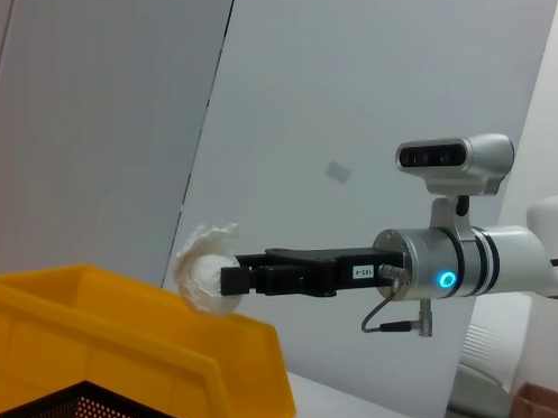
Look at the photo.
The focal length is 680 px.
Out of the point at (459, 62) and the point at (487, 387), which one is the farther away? point at (487, 387)
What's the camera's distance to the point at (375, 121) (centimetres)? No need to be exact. 89
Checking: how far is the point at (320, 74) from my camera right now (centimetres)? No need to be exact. 91
